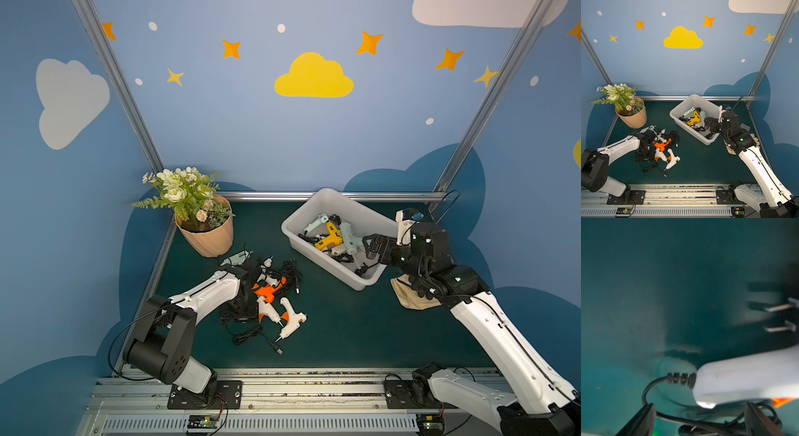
The lateral correction needed for the plug @ (793, 312) is to the right.
To point straight at the plug @ (793, 312), the robot's hand shifts in its camera picture up.
